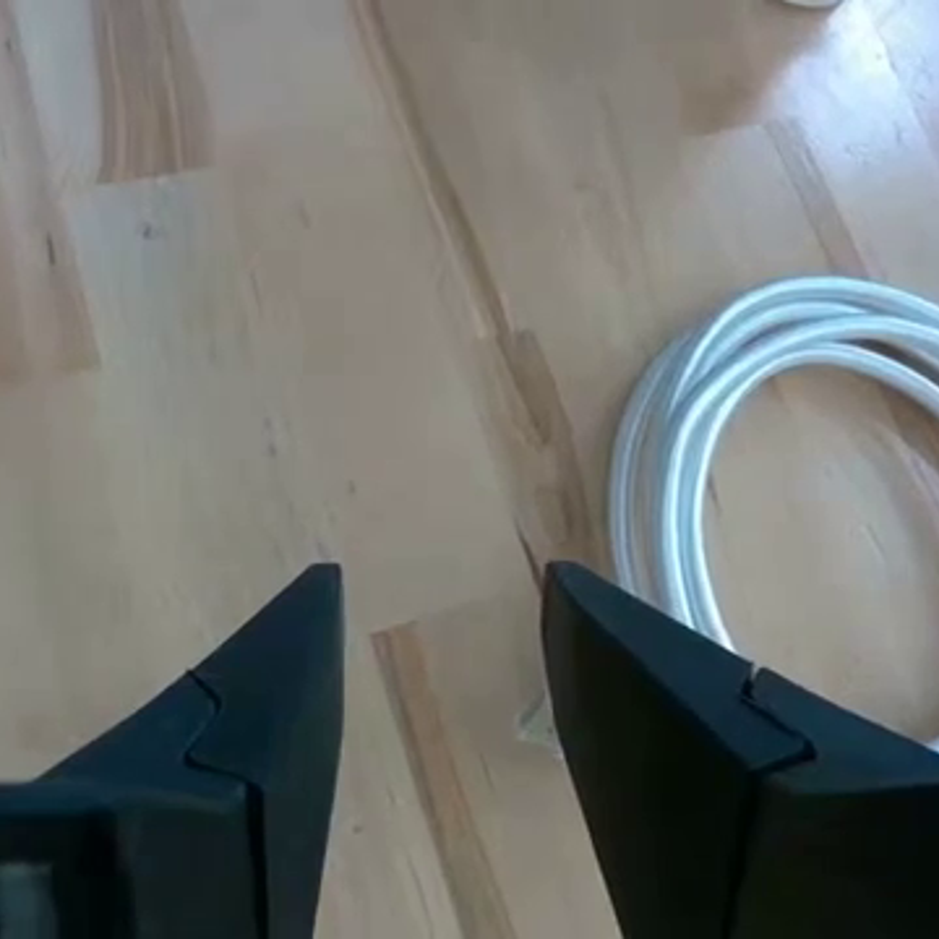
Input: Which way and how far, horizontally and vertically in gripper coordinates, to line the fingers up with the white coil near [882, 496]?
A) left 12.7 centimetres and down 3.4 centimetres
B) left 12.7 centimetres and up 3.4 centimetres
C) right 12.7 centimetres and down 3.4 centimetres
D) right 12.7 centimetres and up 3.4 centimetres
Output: C) right 12.7 centimetres and down 3.4 centimetres
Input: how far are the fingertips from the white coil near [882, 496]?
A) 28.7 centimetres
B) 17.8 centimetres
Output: B) 17.8 centimetres
